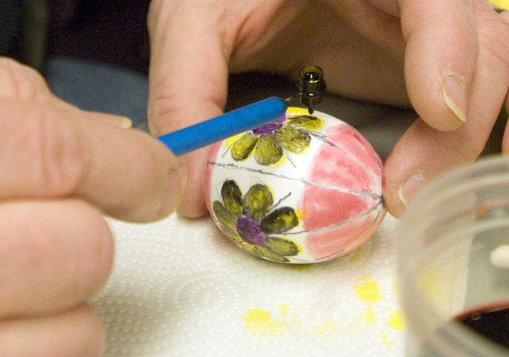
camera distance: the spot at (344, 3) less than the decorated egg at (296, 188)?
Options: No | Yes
No
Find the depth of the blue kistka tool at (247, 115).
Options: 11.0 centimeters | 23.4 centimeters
23.4 centimeters
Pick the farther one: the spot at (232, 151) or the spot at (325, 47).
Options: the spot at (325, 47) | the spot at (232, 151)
the spot at (325, 47)
